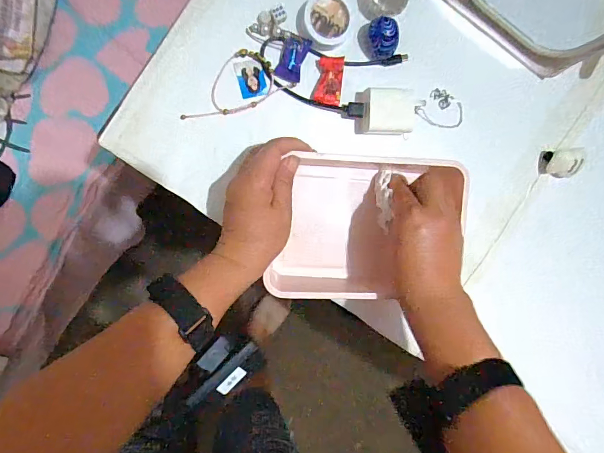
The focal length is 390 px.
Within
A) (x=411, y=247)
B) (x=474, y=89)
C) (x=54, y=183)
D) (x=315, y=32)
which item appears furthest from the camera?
(x=54, y=183)

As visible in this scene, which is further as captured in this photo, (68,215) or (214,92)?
(68,215)

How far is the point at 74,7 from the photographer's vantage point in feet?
2.01

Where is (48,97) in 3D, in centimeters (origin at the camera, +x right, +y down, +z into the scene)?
(-42.3, -21.5, 63.8)

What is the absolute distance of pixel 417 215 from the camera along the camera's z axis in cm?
35.1

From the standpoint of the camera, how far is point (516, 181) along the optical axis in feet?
1.52

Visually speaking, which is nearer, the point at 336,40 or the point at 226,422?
the point at 226,422

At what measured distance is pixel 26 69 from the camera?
1.945ft

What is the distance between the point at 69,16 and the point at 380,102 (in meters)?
0.54

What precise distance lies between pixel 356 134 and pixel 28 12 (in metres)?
0.49

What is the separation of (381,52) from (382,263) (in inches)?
8.72

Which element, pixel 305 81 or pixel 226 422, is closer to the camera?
pixel 226 422

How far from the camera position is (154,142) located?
386 mm

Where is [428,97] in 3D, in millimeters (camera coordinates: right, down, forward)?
(140, -143, 432)

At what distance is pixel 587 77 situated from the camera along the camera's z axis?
0.47 meters

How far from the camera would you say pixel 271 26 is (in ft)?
1.28

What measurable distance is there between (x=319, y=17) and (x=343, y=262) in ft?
0.83

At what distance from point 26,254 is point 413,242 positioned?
66.4cm

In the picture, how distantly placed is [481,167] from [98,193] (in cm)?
61.4

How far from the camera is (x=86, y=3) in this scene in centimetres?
62.0

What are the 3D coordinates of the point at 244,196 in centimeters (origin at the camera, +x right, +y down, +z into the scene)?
(-5.0, -2.6, 33.8)

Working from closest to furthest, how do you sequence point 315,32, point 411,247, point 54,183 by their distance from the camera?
point 411,247
point 315,32
point 54,183

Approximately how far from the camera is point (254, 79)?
1.301ft
